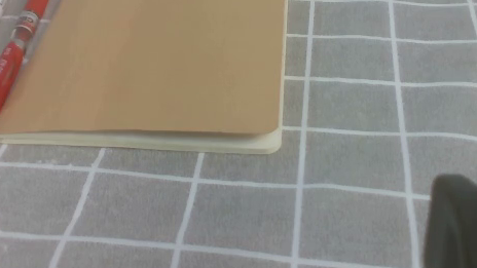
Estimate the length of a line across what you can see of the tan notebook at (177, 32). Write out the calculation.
Actual size ≈ 13.7 cm
Edge pixels: (48, 28), (286, 37)
Apparent size = √((286 − 48)² + (37 − 28)²) = 238 px
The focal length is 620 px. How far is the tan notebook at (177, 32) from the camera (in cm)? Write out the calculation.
Distance from the camera = focal length × actual size / apparent size = 620 × 13.7 / 238 = 35.7 cm
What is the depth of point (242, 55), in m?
0.323
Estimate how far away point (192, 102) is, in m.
0.300
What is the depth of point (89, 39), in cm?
34.4
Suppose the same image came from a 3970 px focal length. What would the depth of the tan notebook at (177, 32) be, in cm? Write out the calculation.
Distance from the camera = focal length × actual size / apparent size = 3970 × 13.7 / 238 = 228.5 cm
